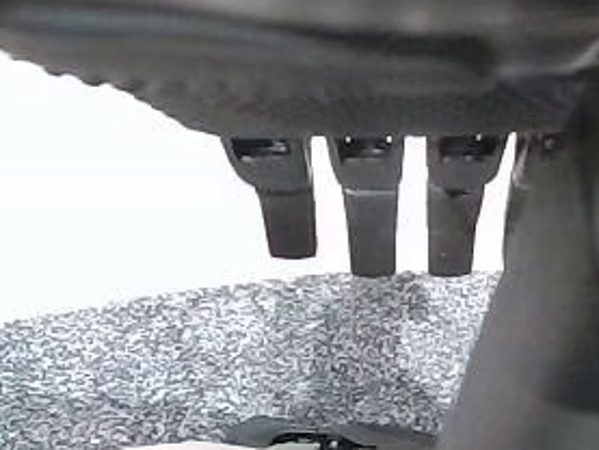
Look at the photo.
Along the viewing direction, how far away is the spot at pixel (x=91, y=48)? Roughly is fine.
Roughly 3 inches
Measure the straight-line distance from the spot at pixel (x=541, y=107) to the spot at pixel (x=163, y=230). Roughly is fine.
Roughly 18 inches
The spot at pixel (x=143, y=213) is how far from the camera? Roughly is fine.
Roughly 21 inches
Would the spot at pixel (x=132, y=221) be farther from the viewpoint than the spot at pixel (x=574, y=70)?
Yes
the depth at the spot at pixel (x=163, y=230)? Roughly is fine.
Roughly 20 inches
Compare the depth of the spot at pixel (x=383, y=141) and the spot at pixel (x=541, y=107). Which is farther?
The spot at pixel (x=383, y=141)
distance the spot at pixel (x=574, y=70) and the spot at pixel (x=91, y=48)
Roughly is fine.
Roughly 2 inches
